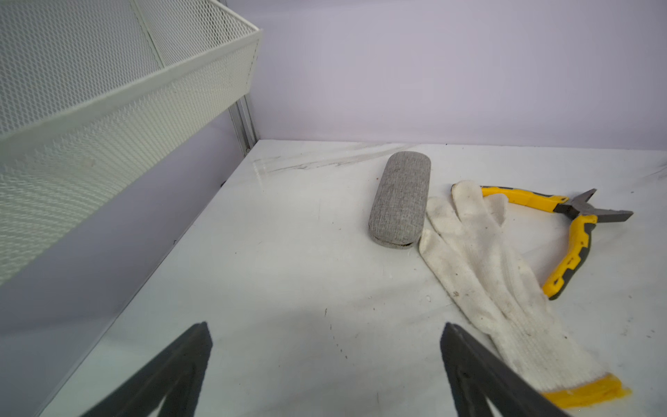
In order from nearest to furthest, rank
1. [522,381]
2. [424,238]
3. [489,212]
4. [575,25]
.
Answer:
[522,381] < [424,238] < [489,212] < [575,25]

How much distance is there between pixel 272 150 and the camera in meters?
0.447

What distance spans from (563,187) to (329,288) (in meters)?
0.334

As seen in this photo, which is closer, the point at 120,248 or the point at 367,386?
the point at 367,386

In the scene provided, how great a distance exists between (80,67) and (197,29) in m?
0.104

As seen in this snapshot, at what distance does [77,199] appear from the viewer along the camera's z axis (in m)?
0.121

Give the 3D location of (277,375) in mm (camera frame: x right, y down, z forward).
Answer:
(-40, 126, 186)

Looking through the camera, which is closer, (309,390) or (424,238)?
(309,390)

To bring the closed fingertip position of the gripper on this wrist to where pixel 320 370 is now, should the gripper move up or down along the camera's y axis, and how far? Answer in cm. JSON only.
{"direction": "down", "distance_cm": 7.2}

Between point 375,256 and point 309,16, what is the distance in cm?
36.1

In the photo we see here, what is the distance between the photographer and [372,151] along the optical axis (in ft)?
1.368

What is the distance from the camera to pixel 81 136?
0.339 ft

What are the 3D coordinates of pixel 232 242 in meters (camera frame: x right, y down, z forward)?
(-0.118, 0.043, 0.291)

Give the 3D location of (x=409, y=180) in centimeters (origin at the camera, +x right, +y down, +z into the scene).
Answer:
(10.0, -2.8, 28.6)

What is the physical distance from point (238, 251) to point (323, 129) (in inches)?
11.71

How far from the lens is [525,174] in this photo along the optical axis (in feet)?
1.100

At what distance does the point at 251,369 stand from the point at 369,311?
0.109 meters

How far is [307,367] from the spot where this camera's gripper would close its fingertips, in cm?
11.9

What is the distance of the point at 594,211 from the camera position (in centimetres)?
25.7

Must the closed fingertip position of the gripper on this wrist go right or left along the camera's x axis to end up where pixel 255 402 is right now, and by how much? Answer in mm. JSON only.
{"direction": "left", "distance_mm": 53}

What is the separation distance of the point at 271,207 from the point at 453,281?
0.767ft

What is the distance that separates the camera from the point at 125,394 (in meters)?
0.065

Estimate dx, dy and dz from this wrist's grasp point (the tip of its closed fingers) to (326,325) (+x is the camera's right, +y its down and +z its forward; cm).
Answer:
(0.0, 5.0, 11.6)

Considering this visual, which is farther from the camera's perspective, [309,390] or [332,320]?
[332,320]

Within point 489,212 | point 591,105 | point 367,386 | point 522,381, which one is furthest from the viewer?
point 591,105

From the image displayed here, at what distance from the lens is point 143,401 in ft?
0.204

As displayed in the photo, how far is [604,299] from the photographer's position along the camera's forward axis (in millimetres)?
207
